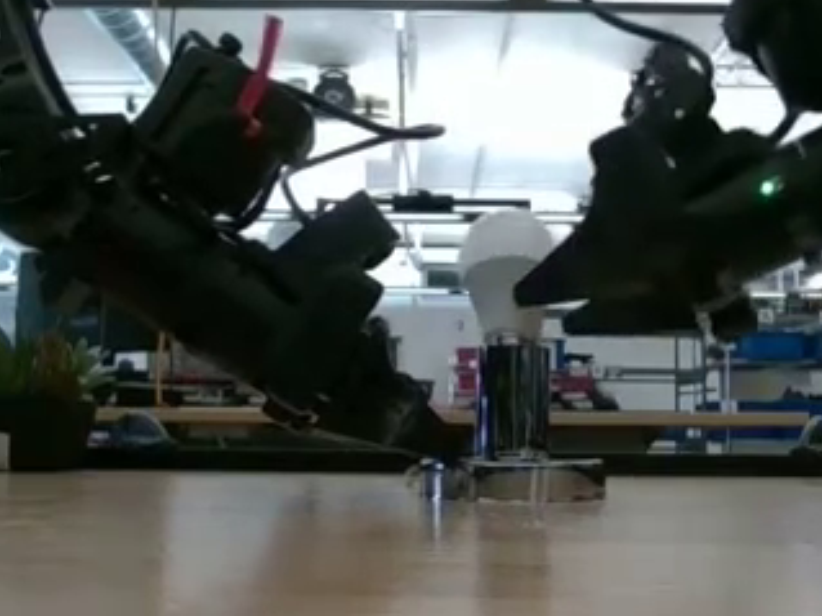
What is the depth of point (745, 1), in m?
0.414
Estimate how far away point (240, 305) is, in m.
0.392
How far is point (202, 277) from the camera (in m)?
0.392
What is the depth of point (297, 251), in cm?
40.7
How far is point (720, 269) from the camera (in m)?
0.408
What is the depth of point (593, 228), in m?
0.418
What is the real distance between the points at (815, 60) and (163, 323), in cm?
33.0
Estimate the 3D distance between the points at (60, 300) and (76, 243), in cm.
3.1
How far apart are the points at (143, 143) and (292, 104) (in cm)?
7.4
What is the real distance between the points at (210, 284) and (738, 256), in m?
0.255
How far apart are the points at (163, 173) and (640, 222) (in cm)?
22.8
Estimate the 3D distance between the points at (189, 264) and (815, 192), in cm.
29.3
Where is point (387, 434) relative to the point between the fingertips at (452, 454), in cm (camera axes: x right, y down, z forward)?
-3.2, -1.2, -1.9
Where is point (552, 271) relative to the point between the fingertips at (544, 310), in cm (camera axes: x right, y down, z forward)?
-0.3, -1.8, -4.7
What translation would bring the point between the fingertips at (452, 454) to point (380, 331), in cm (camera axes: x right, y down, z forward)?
-3.5, -6.2, -3.2
